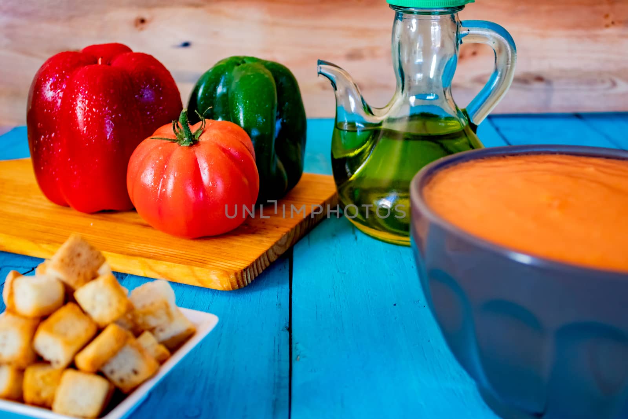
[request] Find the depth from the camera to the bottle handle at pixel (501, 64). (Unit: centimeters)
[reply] The bottle handle at pixel (501, 64) sits about 57.4 cm away.
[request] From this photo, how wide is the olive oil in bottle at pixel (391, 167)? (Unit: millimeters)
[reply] About 83 mm across.
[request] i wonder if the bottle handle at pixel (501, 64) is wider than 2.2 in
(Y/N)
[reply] N.
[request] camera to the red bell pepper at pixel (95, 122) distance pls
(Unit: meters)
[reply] 0.584 m from the camera.
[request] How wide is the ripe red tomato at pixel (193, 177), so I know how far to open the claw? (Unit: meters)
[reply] 0.075 m or so.
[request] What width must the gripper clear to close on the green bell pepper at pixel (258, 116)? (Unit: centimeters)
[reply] Around 9.3 cm across.
